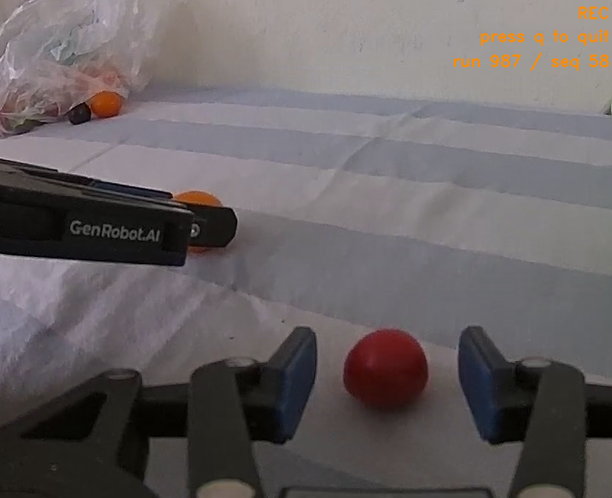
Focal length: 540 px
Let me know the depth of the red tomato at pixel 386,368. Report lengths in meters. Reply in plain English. The camera is separated from the red tomato at pixel 386,368 by 0.154 meters.
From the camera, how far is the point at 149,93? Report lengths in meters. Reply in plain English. The distance from the camera to the point at 149,93 is 0.588 meters.
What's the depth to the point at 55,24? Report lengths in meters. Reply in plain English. From the viewpoint of this photo, the point at 55,24 is 0.501 meters away.
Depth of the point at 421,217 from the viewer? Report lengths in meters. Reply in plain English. The point at 421,217 appears at a camera distance of 0.261 meters.
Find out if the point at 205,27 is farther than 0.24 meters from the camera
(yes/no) Yes
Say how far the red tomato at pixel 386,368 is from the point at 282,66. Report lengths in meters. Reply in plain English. The direct distance between the red tomato at pixel 386,368 and the point at 282,66 works out to 0.432 meters.
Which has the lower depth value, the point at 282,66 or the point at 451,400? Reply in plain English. When the point at 282,66 and the point at 451,400 are compared by distance to the camera, the closer is the point at 451,400.
